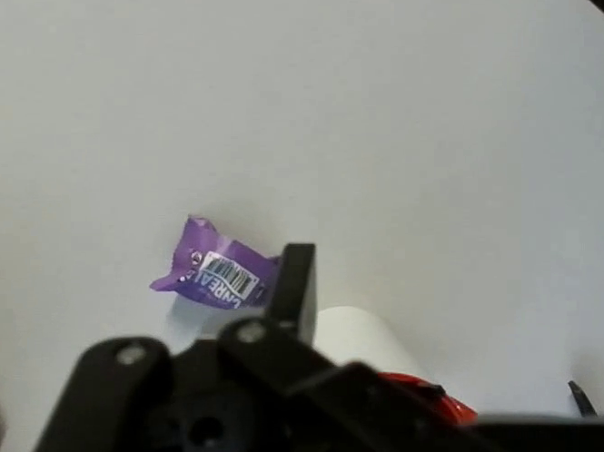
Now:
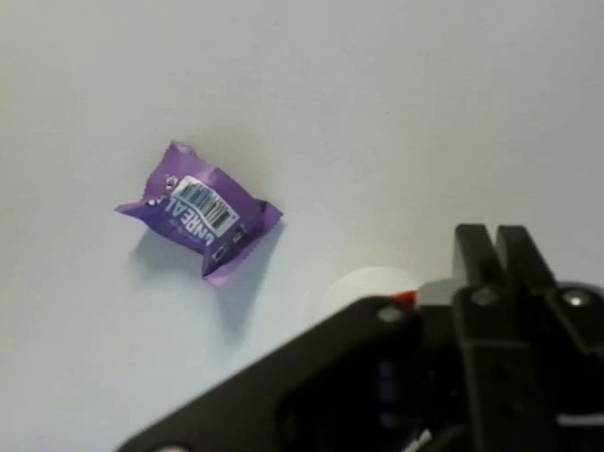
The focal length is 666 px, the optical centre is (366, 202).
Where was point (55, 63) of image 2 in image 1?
[75, 161]
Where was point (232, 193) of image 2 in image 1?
[250, 261]
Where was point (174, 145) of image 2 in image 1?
[192, 219]
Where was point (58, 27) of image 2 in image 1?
[72, 129]
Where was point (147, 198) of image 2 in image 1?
[177, 273]
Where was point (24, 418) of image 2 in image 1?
out of view
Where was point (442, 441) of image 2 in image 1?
on the gripper
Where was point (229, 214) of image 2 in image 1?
[251, 279]
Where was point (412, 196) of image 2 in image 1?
[405, 233]
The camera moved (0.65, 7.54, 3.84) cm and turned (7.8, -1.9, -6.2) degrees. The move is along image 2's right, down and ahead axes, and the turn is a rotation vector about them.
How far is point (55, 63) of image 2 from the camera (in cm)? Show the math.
In image 1: (75, 161)
Lens distortion: small
With the camera's turn undone = (75, 161) rotated by (-7.8, 1.9, 6.2) degrees = (103, 222)
Shift in y = 222 - 63 = 159 px
Pixels from centre = 222 - 202 = 20 px
Depth = (focal length * move down - pixels from centre * move ahead) / shift = (666 * 7.54 - 20 * 3.84) / 159 = (5021.64 - 76.8) / 159 = 4944.84 / 159 = 31.1 cm
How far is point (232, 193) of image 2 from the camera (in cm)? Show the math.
In image 1: (250, 261)
Lens distortion: small
With the camera's turn undone = (250, 261) rotated by (-7.8, 1.9, 6.2) degrees = (260, 341)
Shift in y = 341 - 193 = 148 px
Pixels from centre = 341 - 202 = 139 px
Depth = (focal length * move down - pixels from centre * move ahead) / shift = (666 * 7.54 - 139 * 3.84) / 148 = (5021.64 - 533.76) / 148 = 4487.88 / 148 = 30.3 cm
